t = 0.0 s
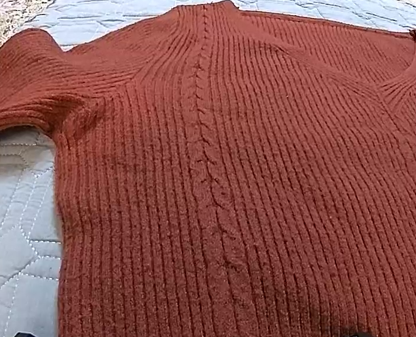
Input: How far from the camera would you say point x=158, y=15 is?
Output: Approx. 0.304 meters
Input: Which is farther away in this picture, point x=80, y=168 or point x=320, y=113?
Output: Point x=320, y=113
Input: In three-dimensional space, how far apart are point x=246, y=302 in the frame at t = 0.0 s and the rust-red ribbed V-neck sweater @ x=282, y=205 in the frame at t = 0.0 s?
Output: Approx. 0.045 meters
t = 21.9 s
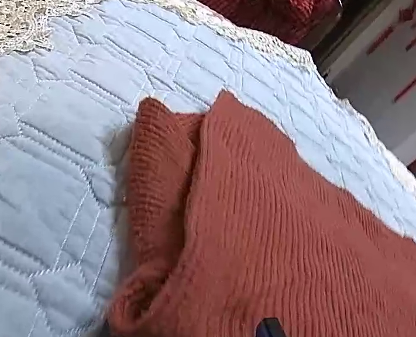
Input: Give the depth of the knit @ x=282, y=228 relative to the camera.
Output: Approx. 0.182 meters
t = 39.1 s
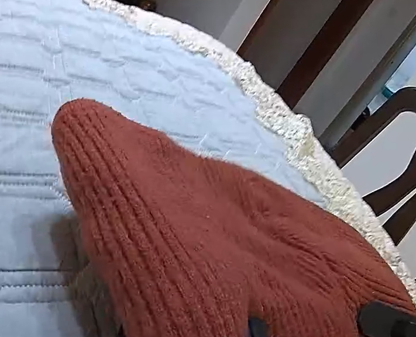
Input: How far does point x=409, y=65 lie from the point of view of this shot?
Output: Approx. 2.628 meters
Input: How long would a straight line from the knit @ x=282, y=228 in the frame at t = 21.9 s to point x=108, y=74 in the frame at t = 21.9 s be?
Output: Approx. 0.143 meters
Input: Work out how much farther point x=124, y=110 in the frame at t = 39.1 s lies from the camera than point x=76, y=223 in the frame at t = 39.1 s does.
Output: Approx. 0.105 meters
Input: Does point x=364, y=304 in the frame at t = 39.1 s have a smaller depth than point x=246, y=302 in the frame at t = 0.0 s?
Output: No
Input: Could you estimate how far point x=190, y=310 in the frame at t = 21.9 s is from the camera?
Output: Approx. 0.116 meters
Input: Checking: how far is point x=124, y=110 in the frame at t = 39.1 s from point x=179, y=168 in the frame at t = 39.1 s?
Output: Approx. 0.113 meters
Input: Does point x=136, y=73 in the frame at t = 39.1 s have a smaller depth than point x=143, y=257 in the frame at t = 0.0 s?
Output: No
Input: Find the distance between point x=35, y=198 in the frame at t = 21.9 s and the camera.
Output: Approx. 0.131 meters
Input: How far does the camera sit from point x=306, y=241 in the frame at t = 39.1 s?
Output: Approx. 0.185 meters
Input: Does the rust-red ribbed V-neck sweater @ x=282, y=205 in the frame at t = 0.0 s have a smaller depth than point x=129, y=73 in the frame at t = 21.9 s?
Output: Yes
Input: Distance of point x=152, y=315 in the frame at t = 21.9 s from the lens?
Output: Approx. 0.107 meters
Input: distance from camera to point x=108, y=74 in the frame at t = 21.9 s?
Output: Approx. 0.221 meters
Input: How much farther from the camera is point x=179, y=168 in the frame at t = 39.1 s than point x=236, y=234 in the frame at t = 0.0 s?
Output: 0.059 meters
